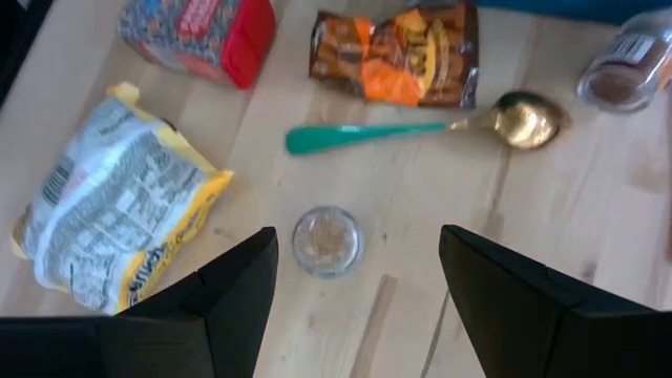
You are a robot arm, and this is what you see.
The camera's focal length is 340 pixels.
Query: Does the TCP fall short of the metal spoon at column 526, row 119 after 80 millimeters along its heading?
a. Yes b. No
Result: a
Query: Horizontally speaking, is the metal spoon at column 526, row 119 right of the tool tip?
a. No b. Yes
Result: b
